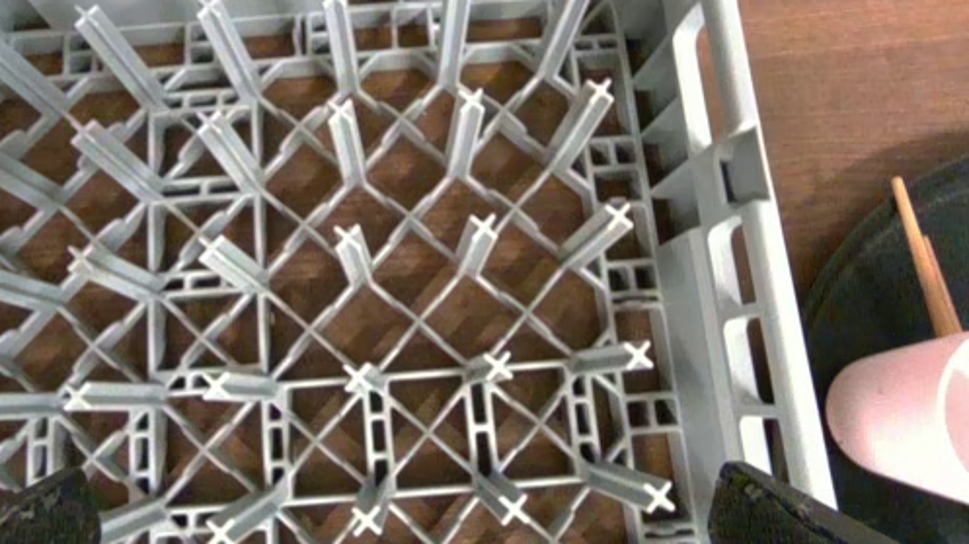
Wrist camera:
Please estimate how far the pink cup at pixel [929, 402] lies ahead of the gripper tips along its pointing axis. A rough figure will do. 13 centimetres in the pointing direction.
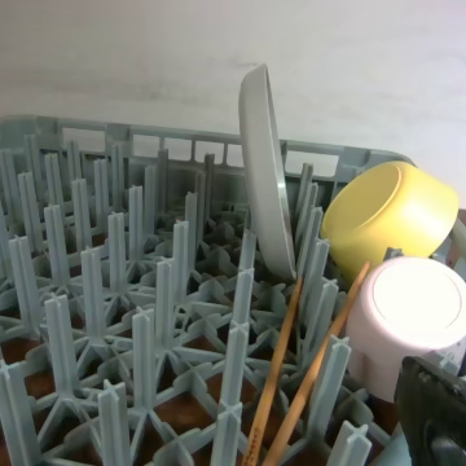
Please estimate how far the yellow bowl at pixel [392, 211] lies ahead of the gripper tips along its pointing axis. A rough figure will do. 23 centimetres in the pointing direction.
